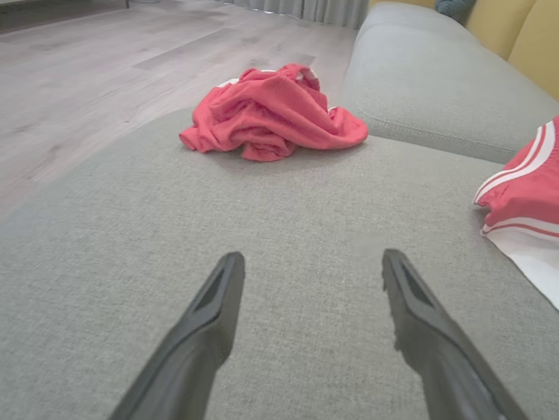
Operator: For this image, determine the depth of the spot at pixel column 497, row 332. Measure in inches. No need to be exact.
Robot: 8 in
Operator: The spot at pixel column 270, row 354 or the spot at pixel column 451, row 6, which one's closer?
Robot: the spot at pixel column 270, row 354
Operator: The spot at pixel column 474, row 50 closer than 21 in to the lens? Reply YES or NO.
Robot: NO
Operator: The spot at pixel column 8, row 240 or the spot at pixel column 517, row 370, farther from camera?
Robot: the spot at pixel column 8, row 240
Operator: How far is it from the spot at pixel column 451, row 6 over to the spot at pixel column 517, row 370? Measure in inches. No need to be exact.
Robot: 95 in
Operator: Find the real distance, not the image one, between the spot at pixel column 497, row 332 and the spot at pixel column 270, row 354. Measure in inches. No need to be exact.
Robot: 6 in
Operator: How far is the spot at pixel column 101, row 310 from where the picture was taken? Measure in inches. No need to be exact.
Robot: 8 in
